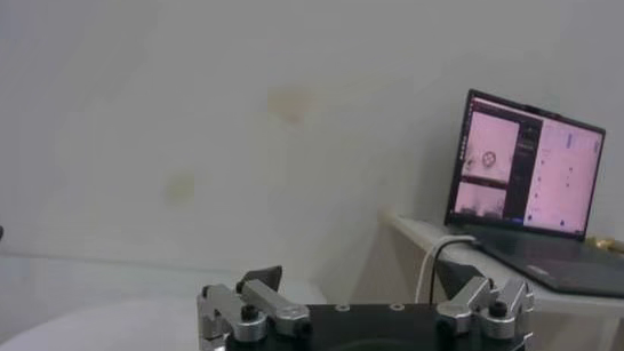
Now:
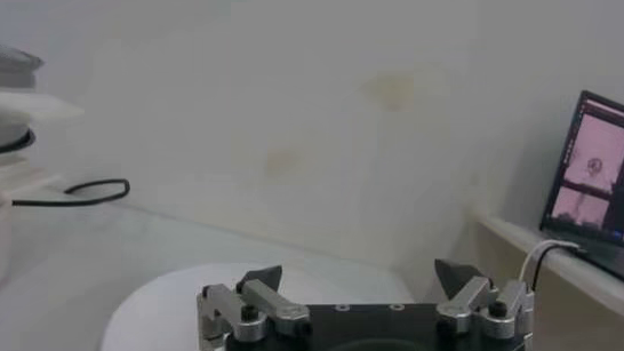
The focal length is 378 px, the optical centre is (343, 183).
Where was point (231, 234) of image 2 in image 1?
[134, 268]
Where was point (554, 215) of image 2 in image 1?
[457, 210]
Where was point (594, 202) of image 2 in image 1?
[493, 193]
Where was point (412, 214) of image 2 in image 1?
[325, 223]
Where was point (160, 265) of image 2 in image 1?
[39, 315]
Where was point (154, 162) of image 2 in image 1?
[39, 202]
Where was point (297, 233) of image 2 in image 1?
[208, 257]
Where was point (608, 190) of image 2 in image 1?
[504, 180]
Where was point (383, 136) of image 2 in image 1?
[286, 150]
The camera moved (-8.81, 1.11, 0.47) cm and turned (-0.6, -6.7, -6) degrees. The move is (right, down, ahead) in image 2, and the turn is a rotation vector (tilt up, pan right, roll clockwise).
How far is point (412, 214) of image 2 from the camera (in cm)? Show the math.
Match in image 1: (325, 223)
Lens distortion: small
Corrected for the turn = (325, 223) rotated by (0.6, 6.7, 6) degrees = (365, 219)
Disparity in x = 365 − 412 = -47 px
Pixels from centre = 365 − 343 = 22 px
Depth = (focal length × move right − pixels from centre × move ahead) / disparity = (378 × (-8.81) − 22 × 0.47) / (-47) = (-3330.18 − 10.34) / (-47) = -3340.52 / (-47) = 71.1 cm
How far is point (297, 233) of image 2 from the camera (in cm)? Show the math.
Match in image 1: (208, 257)
Lens distortion: small
Corrected for the turn = (208, 257) rotated by (0.6, 6.7, 6) degrees = (250, 239)
Disparity in x = 250 − 297 = -47 px
Pixels from centre = 250 − 343 = -93 px
Depth = (focal length × move right − pixels from centre × move ahead) / disparity = (378 × (-8.81) − (-93) × 0.47) / (-47) = (-3330.18 − (-43.71)) / (-47) = -3286.47 / (-47) = 69.9 cm
